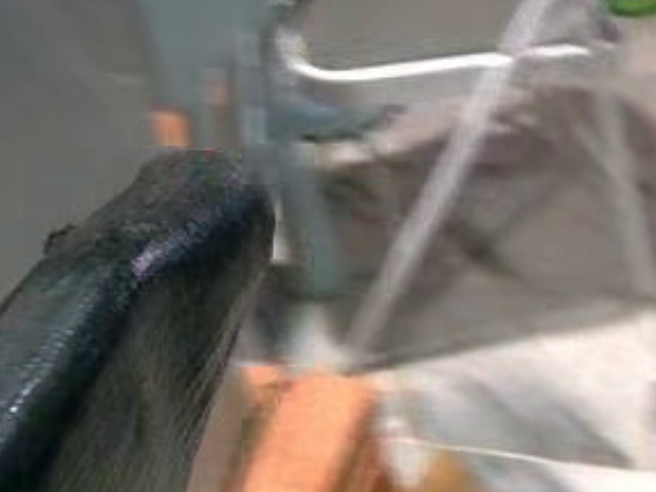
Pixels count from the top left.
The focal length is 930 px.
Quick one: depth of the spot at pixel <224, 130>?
It's about 96.4 cm away.
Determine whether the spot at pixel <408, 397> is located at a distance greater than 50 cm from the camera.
Yes
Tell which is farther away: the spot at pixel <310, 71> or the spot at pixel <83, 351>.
Probably the spot at pixel <310, 71>.
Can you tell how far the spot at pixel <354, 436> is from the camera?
Roughly 86.9 cm from the viewpoint.
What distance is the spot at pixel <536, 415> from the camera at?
It's 106.3 cm away.
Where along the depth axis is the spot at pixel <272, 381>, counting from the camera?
91.3 cm or so.
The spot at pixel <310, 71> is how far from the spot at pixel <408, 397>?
41.1 cm or so.
